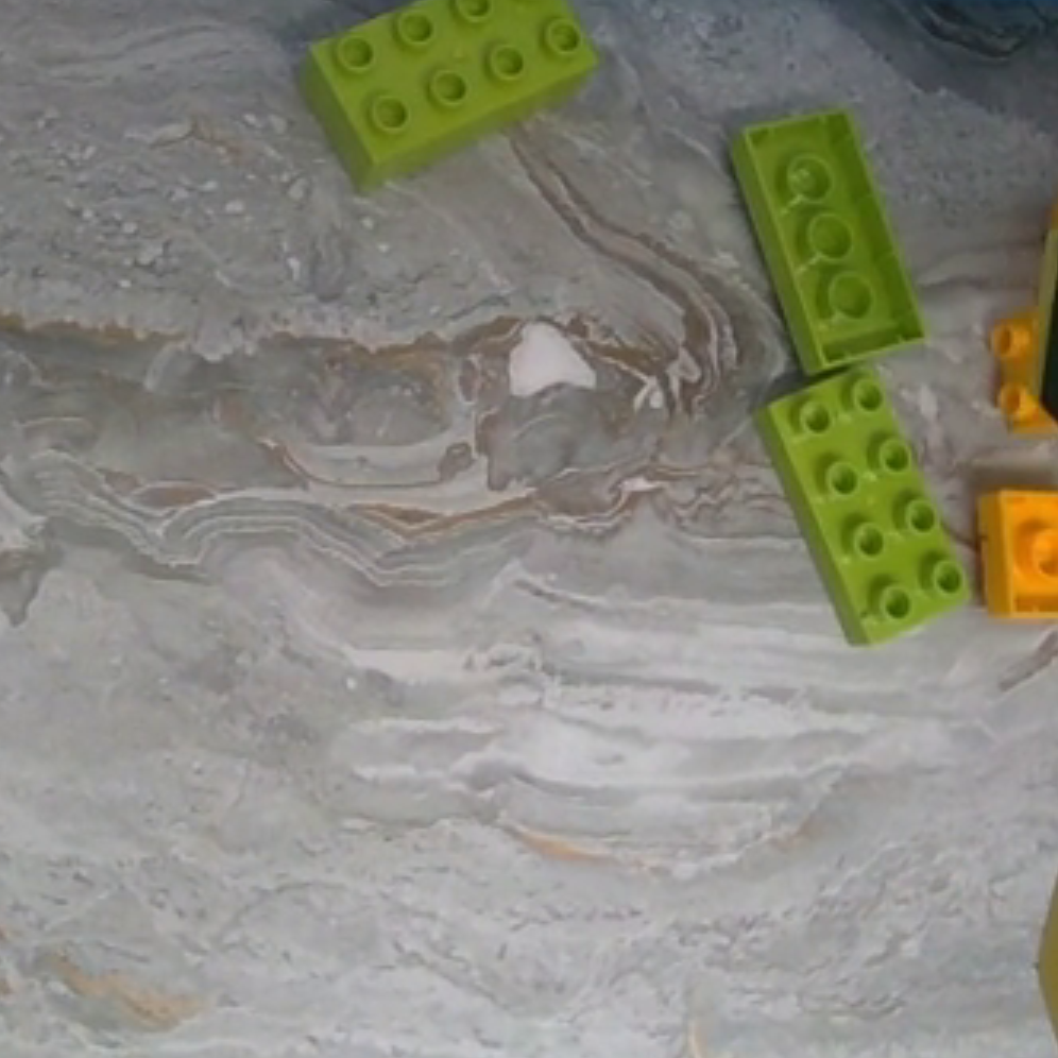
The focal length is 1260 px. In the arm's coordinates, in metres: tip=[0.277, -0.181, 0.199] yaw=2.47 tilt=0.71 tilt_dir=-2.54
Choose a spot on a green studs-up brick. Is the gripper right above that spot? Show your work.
Green studs-up brick: at (865, 505)
Spot straight below the gripper: (223, 804)
Offset right in the image ≈ 0.152 m
Offset up in the image ≈ 0.069 m
Image right, in the arm's axes = (cos(yaw), sin(yaw)) = (cos(2.47), sin(2.47)) = (-0.783, 0.622)
Image up, in the arm's axes = (-sin(yaw), cos(yaw)) = (-0.622, -0.783)
Move = offset right × image right + offset up × image up = 0.152 × (-0.783, 0.622) + 0.069 × (-0.622, -0.783) = (-0.162, 0.041) m
Target = tip + move = (0.277, -0.181) + (-0.162, 0.041) = (0.115, -0.140) m
Distance to move = √((-0.162)² + 0.041²) = 0.167 m
Lined up (within 0.02 m)? 0.167 ≥ 0.02, so no
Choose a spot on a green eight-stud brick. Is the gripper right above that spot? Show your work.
Green eight-stud brick: at (450, 68)
Spot straight below the gripper: (223, 804)
Offset right in the image ≈ 0.044 m
Offset up in the image ≈ 0.164 m
Image right, in the arm's axes = (cos(yaw), sin(yaw)) = (cos(2.47), sin(2.47)) = (-0.783, 0.622)
Image up, in the arm's axes = (-sin(yaw), cos(yaw)) = (-0.622, -0.783)
Move = offset right × image right + offset up × image up = 0.044 × (-0.783, 0.622) + 0.164 × (-0.622, -0.783) = (-0.136, -0.101) m
Target = tip + move = (0.277, -0.181) + (-0.136, -0.101) = (0.141, -0.282) m
Distance to move = √((-0.136)² + (-0.101)²) = 0.169 m
Lined up (within 0.02 m)? 0.169 ≥ 0.02, so no
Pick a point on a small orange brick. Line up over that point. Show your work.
Small orange brick: at (1046, 552)
Spot straight below the gripper: (223, 804)
Offset right in the image ≈ 0.205 m
Offset up in the image ≈ 0.060 m
Image right, in the arm's axes = (cos(yaw), sin(yaw)) = (cos(2.47), sin(2.47)) = (-0.783, 0.622)
Image up, in the arm's axes = (-sin(yaw), cos(yaw)) = (-0.622, -0.783)
Move = offset right × image right + offset up × image up = 0.205 × (-0.783, 0.622) + 0.060 × (-0.622, -0.783) = (-0.198, 0.081) m
Target = tip + move = (0.277, -0.181) + (-0.198, 0.081) = (0.079, -0.100) m
Distance to move = √((-0.198)² + 0.081²) = 0.214 m
Lined up before the move (within 0.02 m)? 0.214 ≥ 0.02, so no
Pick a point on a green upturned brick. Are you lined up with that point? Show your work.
Green upturned brick: at (826, 240)
Spot straight below the gripper: (223, 804)
Offset right in the image ≈ 0.147 m
Offset up in the image ≈ 0.138 m
Image right, in the arm's axes = (cos(yaw), sin(yaw)) = (cos(2.47), sin(2.47)) = (-0.783, 0.622)
Image up, in the arm's axes = (-sin(yaw), cos(yaw)) = (-0.622, -0.783)
Move = offset right × image right + offset up × image up = 0.147 × (-0.783, 0.622) + 0.138 × (-0.622, -0.783) = (-0.201, -0.017) m
Target = tip + move = (0.277, -0.181) + (-0.201, -0.017) = (0.076, -0.198) m
Distance to move = √((-0.201)² + (-0.017)²) = 0.202 m
Lined up (within 0.02 m)? 0.202 ≥ 0.02, so no
